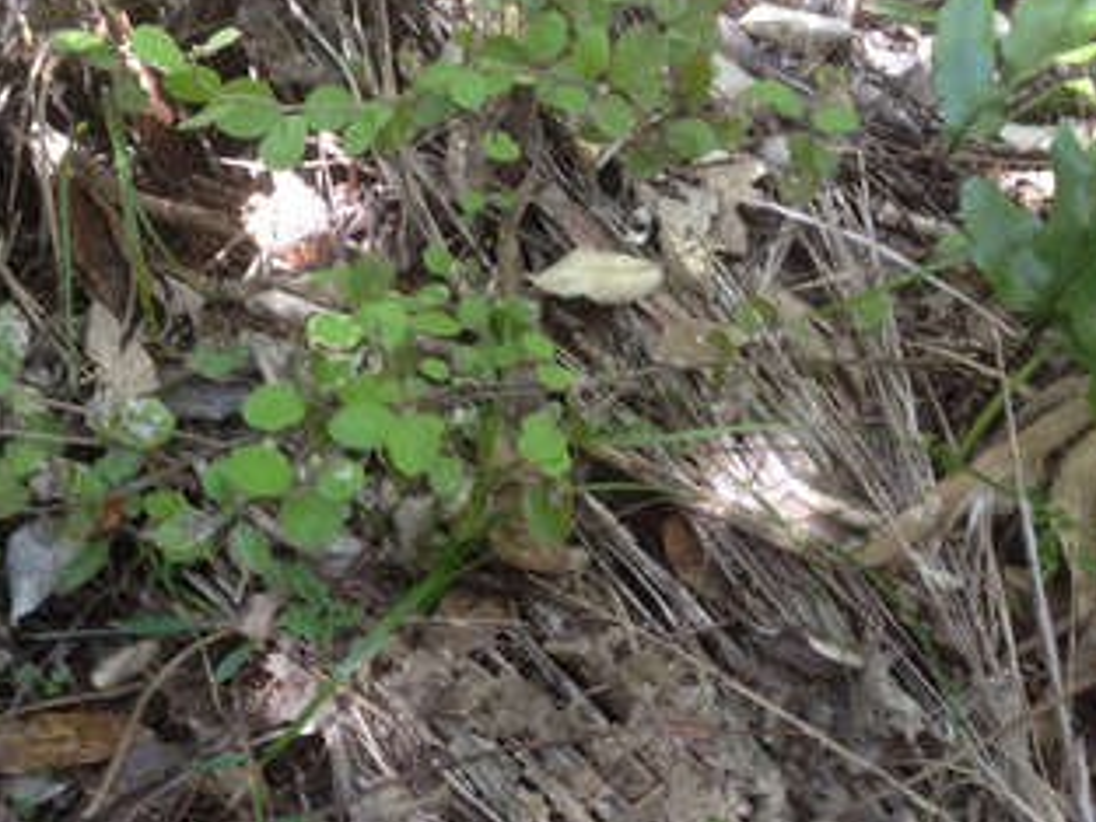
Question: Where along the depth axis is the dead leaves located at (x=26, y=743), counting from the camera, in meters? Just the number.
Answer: 0.796

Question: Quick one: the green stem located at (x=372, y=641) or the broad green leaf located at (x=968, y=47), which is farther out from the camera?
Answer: broad green leaf

